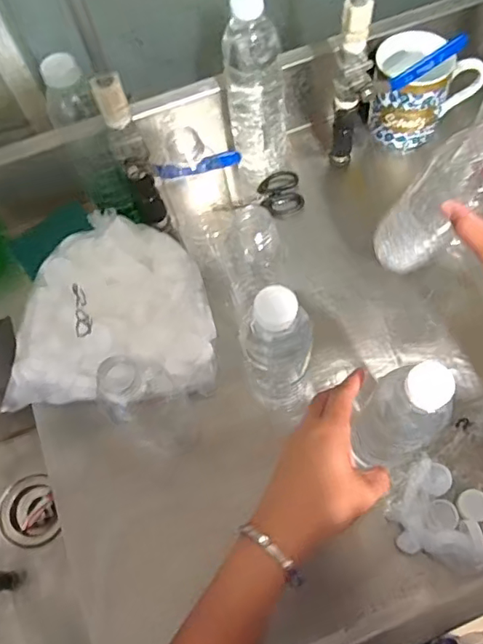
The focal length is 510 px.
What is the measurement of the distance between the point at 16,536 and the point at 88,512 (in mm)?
479

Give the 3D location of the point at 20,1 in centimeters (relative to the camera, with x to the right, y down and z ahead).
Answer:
(-22.5, -32.8, 55.9)

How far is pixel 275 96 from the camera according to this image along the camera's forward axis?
23.22 inches

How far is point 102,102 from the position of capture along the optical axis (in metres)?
0.480

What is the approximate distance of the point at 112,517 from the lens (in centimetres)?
51.6

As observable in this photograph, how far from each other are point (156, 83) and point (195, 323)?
1.135 ft

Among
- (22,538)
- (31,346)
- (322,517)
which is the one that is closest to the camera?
(322,517)

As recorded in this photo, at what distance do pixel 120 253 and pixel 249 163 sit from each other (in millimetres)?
231

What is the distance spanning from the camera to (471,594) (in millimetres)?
458

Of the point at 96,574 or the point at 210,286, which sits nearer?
the point at 96,574

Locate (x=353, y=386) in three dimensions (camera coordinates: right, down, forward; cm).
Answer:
(8.9, 5.1, 39.8)

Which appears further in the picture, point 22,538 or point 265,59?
point 22,538

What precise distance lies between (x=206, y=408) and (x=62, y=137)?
0.310m

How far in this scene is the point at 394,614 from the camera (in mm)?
464

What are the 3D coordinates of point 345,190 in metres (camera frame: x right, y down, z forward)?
(0.143, -0.177, 0.700)

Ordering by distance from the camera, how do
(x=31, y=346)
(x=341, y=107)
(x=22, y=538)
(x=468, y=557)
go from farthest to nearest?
1. (x=22, y=538)
2. (x=341, y=107)
3. (x=31, y=346)
4. (x=468, y=557)

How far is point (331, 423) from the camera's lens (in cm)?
36.7

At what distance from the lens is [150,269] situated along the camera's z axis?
1.776 feet

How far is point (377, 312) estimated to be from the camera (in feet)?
1.911

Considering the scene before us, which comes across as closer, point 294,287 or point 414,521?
point 414,521

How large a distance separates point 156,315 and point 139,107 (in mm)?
267

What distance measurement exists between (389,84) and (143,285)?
328 mm

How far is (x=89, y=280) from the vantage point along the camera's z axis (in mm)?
522
